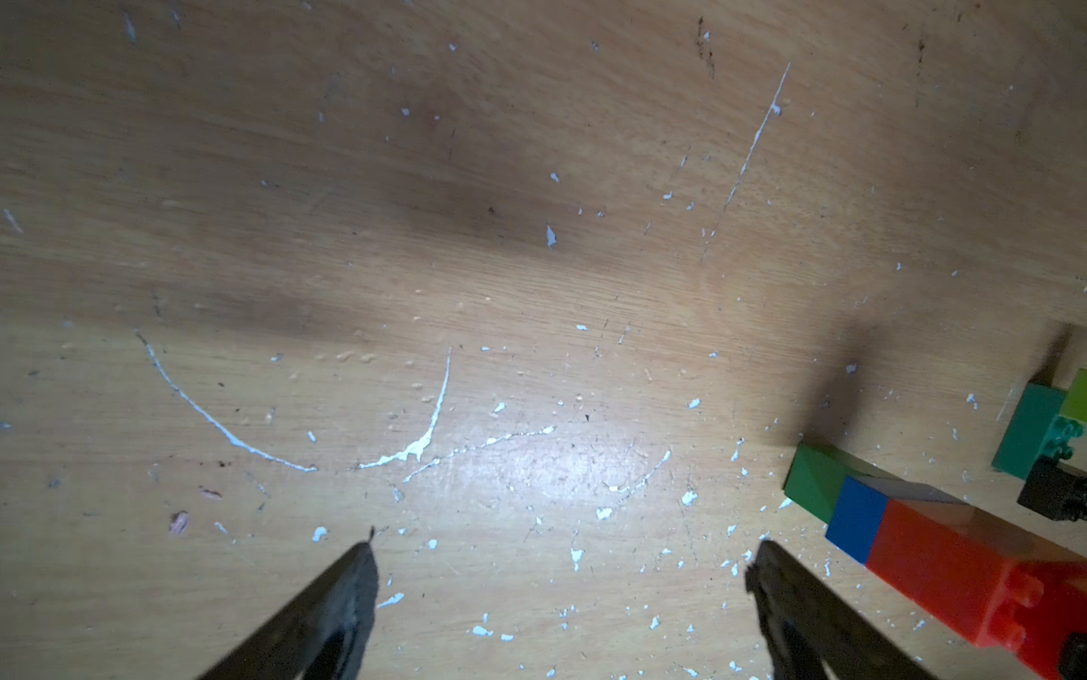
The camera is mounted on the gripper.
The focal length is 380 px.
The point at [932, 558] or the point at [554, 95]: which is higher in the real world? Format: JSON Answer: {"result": "point at [932, 558]"}
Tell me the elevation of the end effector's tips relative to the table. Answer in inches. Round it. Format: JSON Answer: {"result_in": 3}
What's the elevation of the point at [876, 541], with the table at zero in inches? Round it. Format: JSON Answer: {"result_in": 2}
